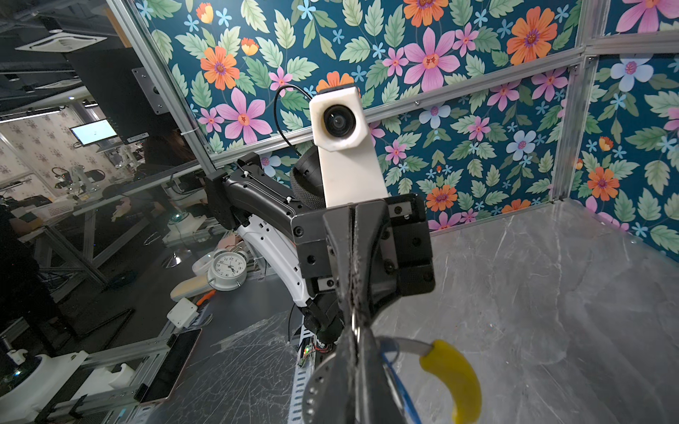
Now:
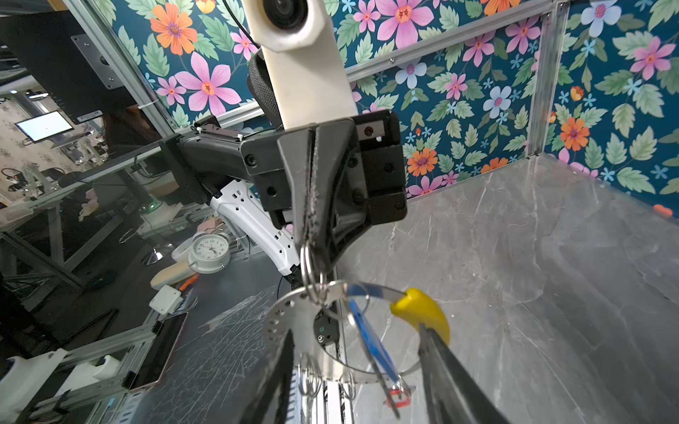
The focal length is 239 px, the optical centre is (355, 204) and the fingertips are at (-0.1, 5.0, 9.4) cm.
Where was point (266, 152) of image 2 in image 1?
[312, 225]
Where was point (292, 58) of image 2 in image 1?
[341, 154]
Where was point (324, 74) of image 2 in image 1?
[364, 164]
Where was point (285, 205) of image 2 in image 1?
[322, 273]
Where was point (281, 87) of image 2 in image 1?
[329, 175]
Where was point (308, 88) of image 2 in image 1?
[350, 175]
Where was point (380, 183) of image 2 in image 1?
[409, 256]
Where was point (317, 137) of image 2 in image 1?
[356, 213]
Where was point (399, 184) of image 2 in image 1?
[425, 256]
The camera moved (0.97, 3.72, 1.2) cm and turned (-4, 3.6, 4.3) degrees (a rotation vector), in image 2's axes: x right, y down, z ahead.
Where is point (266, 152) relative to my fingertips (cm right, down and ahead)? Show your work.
In image 1: (312, 225)
Lens distortion: small
Corrected for the turn = (312, 225) rotated by (4, -3.6, -4.3) degrees = (298, 212)
Parallax in y = 212 − 152 = 60 px
Pixels from centre = 212 − 204 = 8 px
Depth = (focal length × move down − pixels from centre × move ahead) / parallax = (239 × 3.72 − 8 × 1.2) / 60 = (889.08 − 9.6) / 60 = 879.48 / 60 = 14.7 cm
Right of the camera ≈ -5.5 cm
Down from the camera ≈ -3.0 cm
Offset = (right, down, depth) − fingertips = (-5.5, -3.0, 14.7) − (-0.1, 5.0, 9.4) = (-5.4, -8.0, 5.3) cm
Is that point where the fingertips would close? no
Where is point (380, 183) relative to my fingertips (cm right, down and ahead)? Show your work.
In image 1: (409, 256)
Lens distortion: small, but non-square pixels can throw off triangulation
Depth by eye ≈ 16.5 cm
Right of the camera = (x − centre x) × depth / focal length = (380 − 355) × 16.5 / 239 = 1.7 cm
Down from the camera = (y − centre y) × depth / focal length = (183 − 204) × 16.5 / 239 = -1.4 cm
Offset = (right, down, depth) − fingertips = (1.7, -1.4, 16.5) − (-0.1, 5.0, 9.4) = (1.8, -6.4, 7.1) cm
Is that point where the fingertips would close? no
